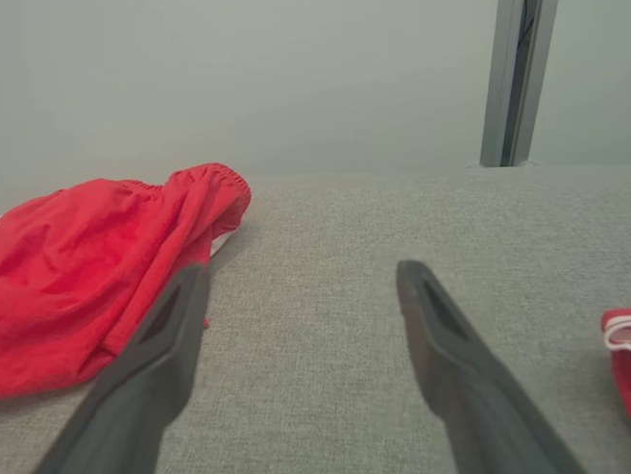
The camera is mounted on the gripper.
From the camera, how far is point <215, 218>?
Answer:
approximately 11.4 inches
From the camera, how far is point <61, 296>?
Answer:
approximately 9.2 inches
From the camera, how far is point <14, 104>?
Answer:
approximately 29.1 inches
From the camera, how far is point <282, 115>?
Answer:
approximately 27.3 inches
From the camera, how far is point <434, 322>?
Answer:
approximately 3.4 inches
